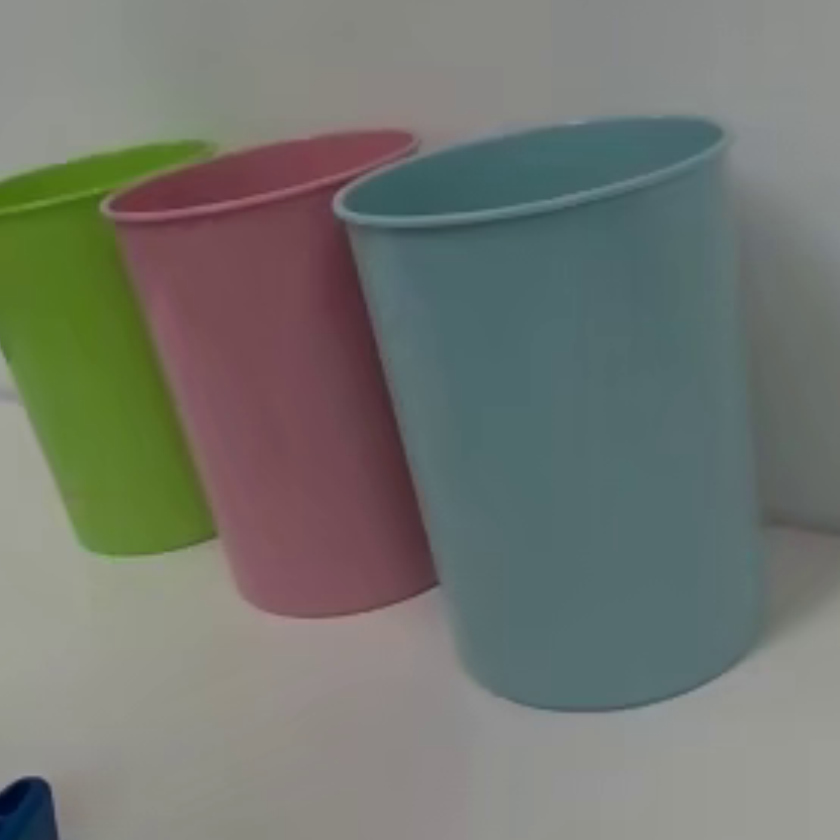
Q: Which way does the lime green bin at (56, 289) travel if it's shoved outward, away from the photo's middle, right or left?
A: left
Q: Does the left side of the frame lie nearer to the light blue bin at (565, 365) than the right side does?
A: no
Q: Does the pink bin at (253, 304) appear somewhere other than left of the photo's centre?
A: no
